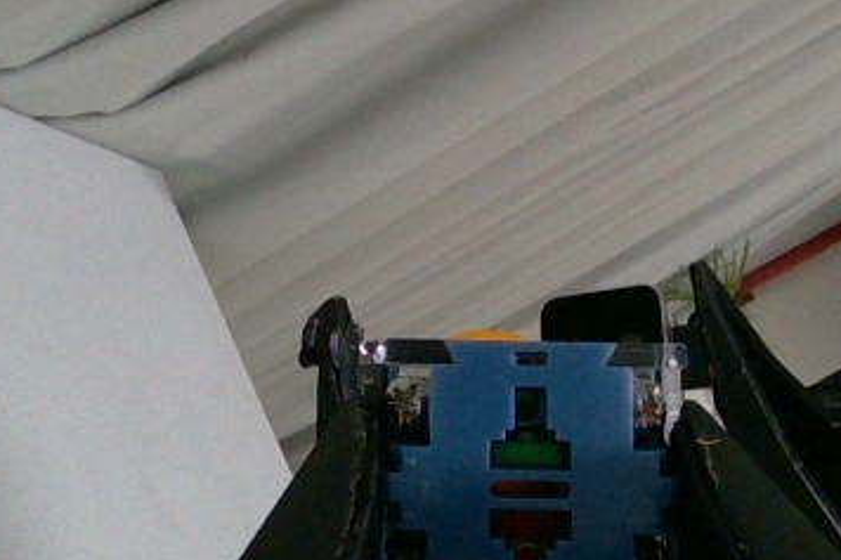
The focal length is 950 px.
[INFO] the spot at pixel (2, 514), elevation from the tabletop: 0 millimetres
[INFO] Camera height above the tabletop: 358 millimetres
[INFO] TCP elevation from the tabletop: 344 millimetres
